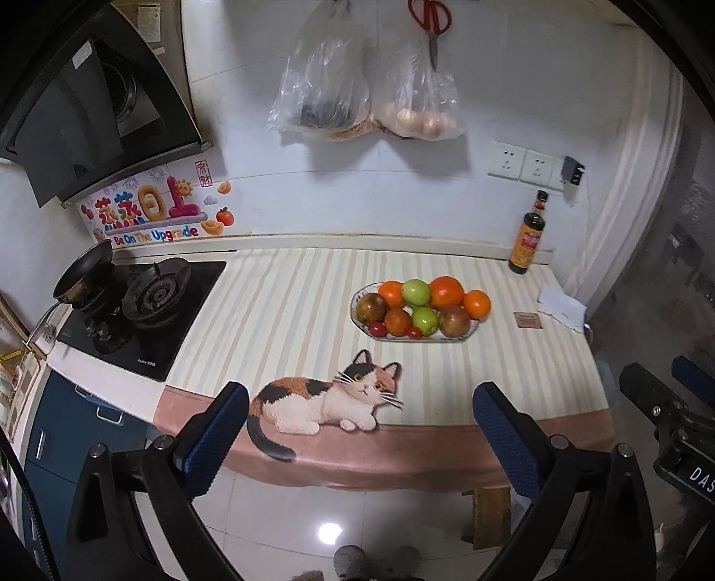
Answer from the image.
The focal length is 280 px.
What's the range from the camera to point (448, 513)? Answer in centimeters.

85.4 centimeters

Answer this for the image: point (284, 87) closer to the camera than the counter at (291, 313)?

yes

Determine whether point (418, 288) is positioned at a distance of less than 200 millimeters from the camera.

no

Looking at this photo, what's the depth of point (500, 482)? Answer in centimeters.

42.8 centimeters

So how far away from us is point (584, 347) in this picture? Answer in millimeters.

505 millimeters

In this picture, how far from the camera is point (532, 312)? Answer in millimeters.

586 millimeters

